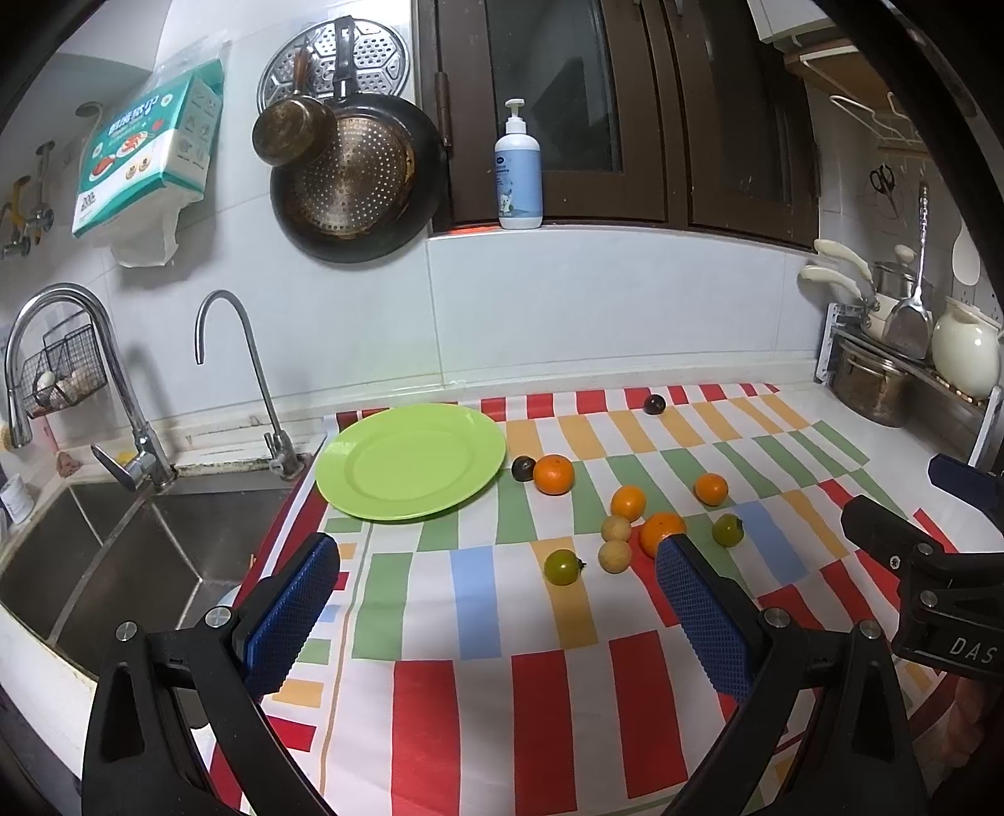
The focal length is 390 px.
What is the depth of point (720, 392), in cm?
54.0
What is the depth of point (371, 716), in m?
0.186
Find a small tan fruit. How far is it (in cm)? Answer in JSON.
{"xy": [615, 528], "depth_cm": 30.4}
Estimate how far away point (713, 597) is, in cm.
7.3
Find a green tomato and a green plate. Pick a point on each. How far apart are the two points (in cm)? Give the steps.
Green tomato: pixel (563, 568), depth ≈ 27.2 cm
Green plate: pixel (413, 460), depth ≈ 43.9 cm
Offset across the image ≈ 16.2 cm
Depth offset = 43.9 - 27.2 = 16.7 cm
Straight-line distance = sqrt(offset across the image^2 + depth offset^2) = sqrt(16.2^2 + 16.7^2) = 23.3 cm
